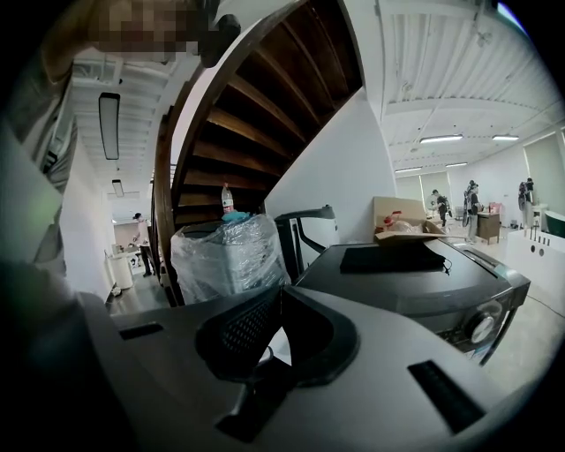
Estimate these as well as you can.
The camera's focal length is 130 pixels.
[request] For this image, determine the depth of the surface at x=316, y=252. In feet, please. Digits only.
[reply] 3.7
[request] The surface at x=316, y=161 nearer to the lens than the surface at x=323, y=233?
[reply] No
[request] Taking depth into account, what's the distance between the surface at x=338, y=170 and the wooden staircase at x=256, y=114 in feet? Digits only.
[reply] 3.6
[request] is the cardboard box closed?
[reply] no, it's open
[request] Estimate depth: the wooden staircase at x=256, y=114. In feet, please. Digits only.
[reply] 3.1
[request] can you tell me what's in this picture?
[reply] it's a wide-angle view of a bright white room with a dark curved wooden staircase, something wrapped in clear plastic, a dark table-like surface with an open cardboard box on it, and black gripper parts up front.
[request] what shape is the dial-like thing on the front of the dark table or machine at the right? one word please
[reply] round
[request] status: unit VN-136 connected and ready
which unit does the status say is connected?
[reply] the status says unit VN-136 is connected.
